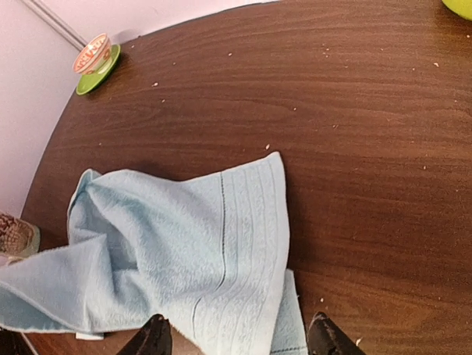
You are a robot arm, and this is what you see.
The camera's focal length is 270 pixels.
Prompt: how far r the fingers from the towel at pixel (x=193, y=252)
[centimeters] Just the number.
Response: 16.8

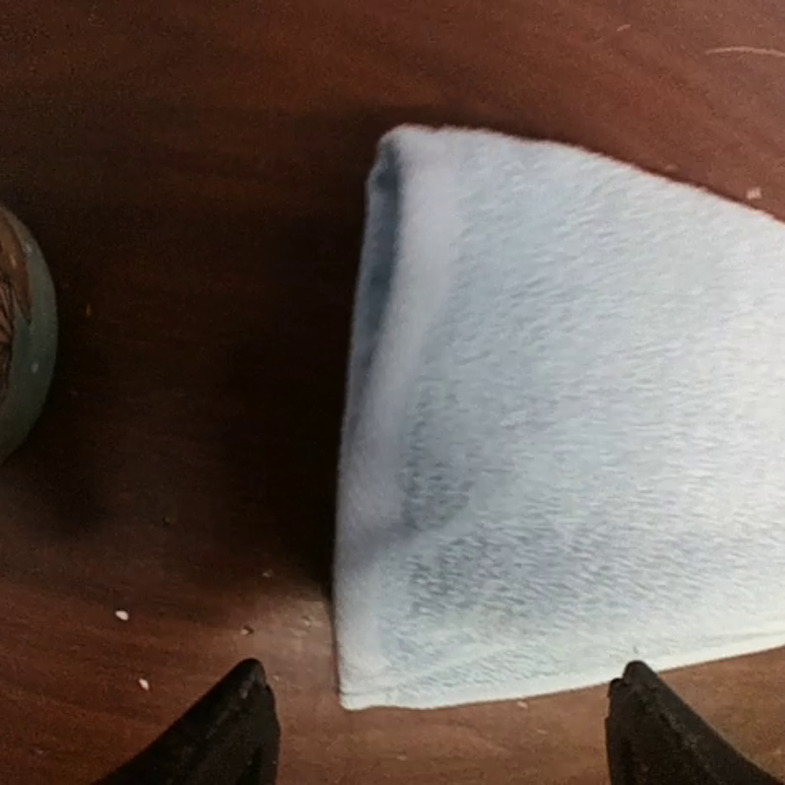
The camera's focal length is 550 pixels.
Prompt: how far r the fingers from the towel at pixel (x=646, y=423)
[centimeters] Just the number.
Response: 9.6

